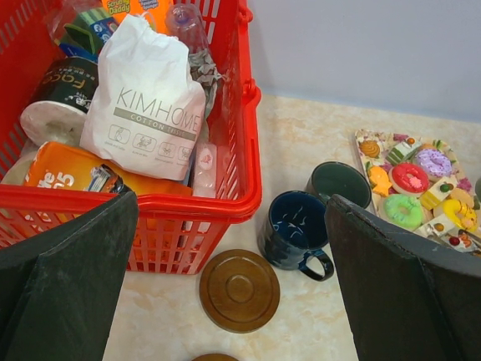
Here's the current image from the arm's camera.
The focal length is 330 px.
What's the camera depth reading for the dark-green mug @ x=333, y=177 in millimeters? Approximately 507 millimetres.
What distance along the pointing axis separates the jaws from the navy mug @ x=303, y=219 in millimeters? Approximately 166 millimetres.
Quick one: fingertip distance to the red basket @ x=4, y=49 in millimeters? Approximately 409 millimetres.
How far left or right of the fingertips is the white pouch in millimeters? Left 90 millimetres.
